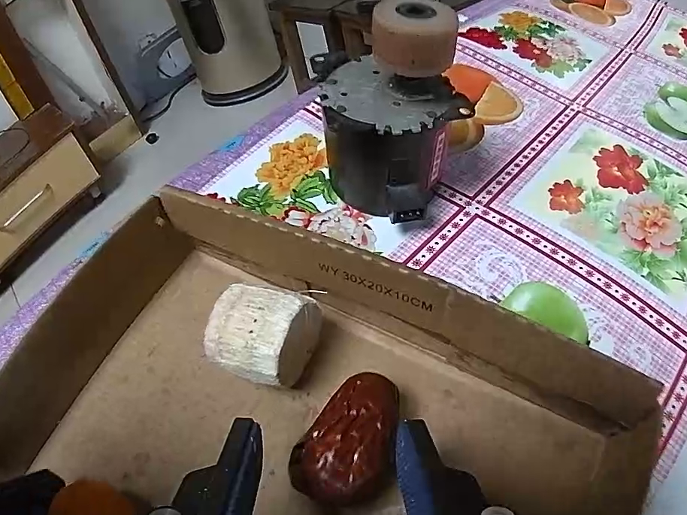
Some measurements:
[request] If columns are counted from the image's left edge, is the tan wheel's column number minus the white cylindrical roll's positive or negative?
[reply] positive
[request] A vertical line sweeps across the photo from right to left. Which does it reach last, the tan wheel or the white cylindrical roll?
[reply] the white cylindrical roll
